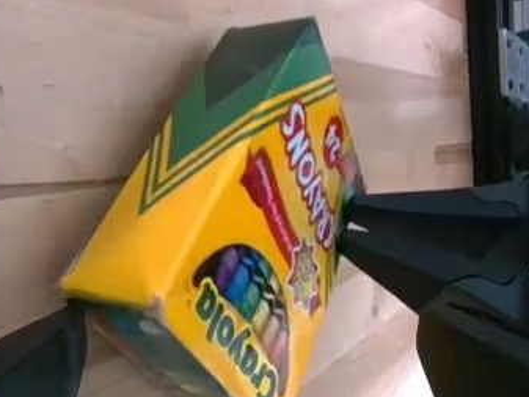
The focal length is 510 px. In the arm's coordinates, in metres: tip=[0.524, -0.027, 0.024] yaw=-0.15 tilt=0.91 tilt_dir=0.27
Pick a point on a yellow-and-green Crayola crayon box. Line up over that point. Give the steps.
Yellow-and-green Crayola crayon box: at (200, 275)
Going straight down, the gripper lands at: (223, 318)
Gap right in the picture ≈ -0.010 m
Gap up in the picture ≈ 0.011 m
Picture right, in the arm's axes = (cos(yaw), sin(yaw)) = (cos(-0.15), sin(-0.15)) = (0.989, -0.149)
Picture up, in the arm's axes = (-sin(yaw), cos(yaw)) = (0.149, 0.989)
Move = gap right · picture right + gap up · picture up = -0.010 · (0.989, -0.149) + 0.011 · (0.149, 0.989) = (-0.008, 0.012) m
Goal = tip + move = (0.524, -0.027) + (-0.008, 0.012) = (0.516, -0.015) m
Distance to move = √((-0.008)² + 0.012²) = 0.014 m
Lined up to begin with (within 0.02 m)? 0.014 < 0.02, so yes
